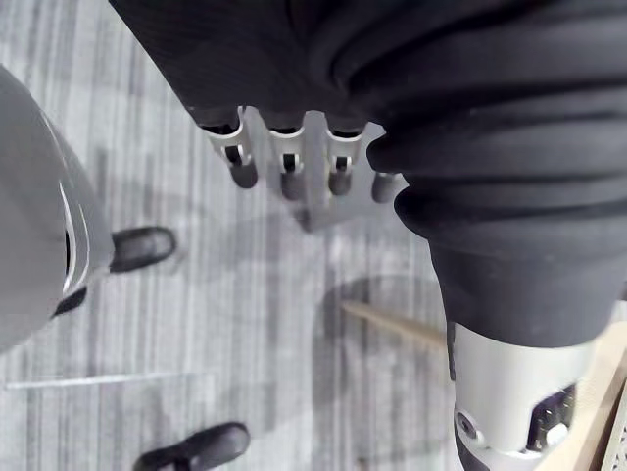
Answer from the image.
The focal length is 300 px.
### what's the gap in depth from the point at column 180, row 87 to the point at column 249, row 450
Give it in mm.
477 mm

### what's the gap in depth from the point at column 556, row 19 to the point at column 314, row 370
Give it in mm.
584 mm

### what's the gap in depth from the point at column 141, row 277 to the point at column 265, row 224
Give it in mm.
82 mm

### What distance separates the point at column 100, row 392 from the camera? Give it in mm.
498 mm

